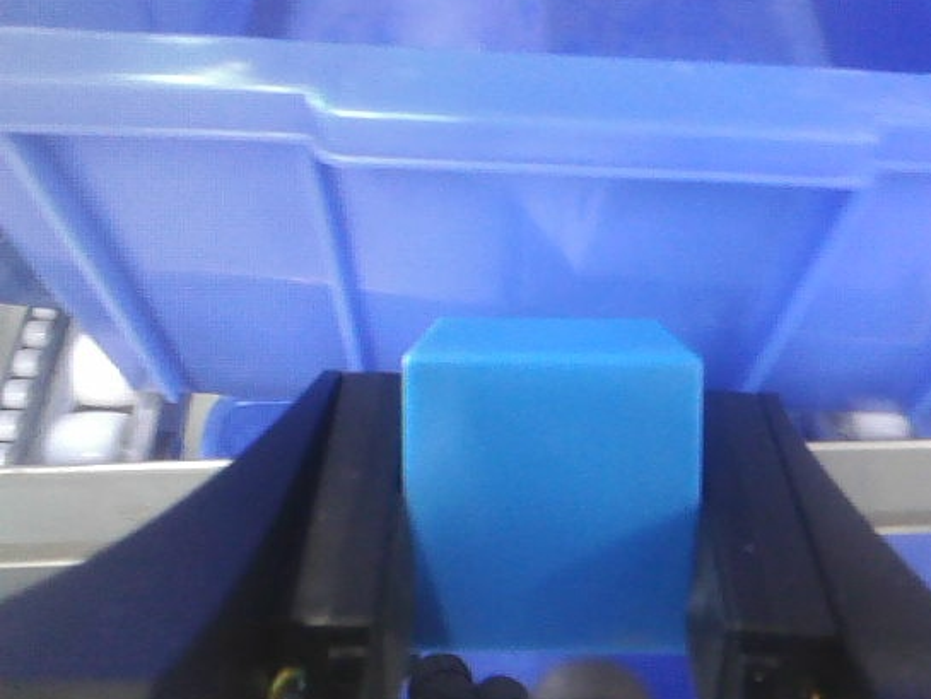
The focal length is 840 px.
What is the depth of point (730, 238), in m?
0.235
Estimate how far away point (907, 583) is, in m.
0.076
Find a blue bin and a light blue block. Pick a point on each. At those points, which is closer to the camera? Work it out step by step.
Blue bin: pixel (825, 173), depth: about 19.0 cm
Light blue block: pixel (556, 428), depth: about 9.6 cm
Comparison: 9.6 < 19.0
Closer: light blue block
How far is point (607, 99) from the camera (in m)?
0.184
